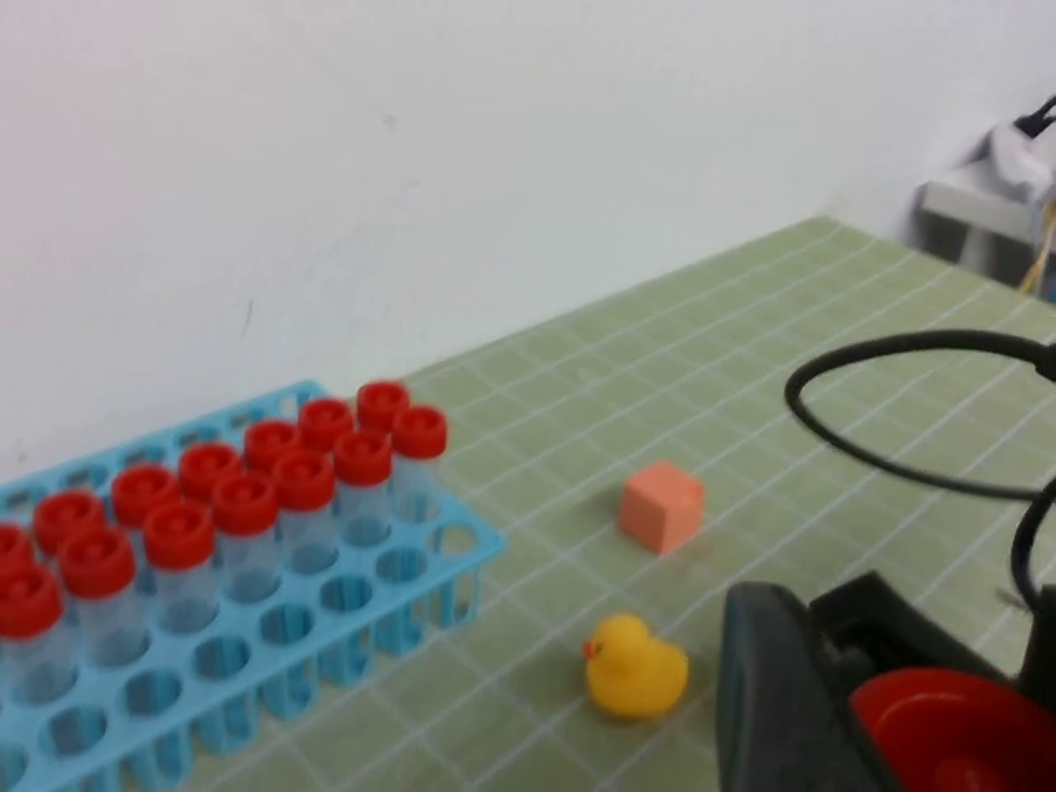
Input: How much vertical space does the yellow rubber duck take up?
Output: Approximately 0.041 m
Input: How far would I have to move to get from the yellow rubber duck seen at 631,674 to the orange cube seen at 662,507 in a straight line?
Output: Approximately 0.131 m
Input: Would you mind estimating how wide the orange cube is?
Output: Approximately 0.051 m
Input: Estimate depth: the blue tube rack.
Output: Approximately 0.439 m
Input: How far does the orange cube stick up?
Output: Approximately 0.036 m
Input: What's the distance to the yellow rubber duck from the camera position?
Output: Approximately 0.488 m
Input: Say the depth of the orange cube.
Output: Approximately 0.595 m
